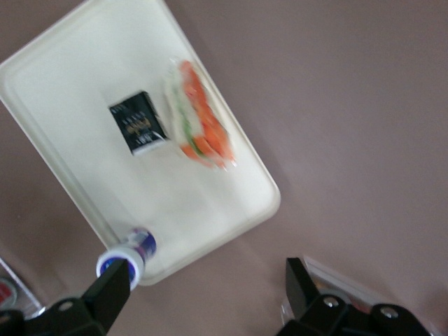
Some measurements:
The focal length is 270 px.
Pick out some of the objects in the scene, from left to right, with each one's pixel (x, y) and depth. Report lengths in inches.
clear plastic container: [22, 299]; 16.4 in
white tray: [60, 87]; 15.0 in
small black box: [136, 117]; 14.1 in
white plastic bottle: [139, 246]; 14.4 in
wrapped sandwich: [197, 129]; 13.6 in

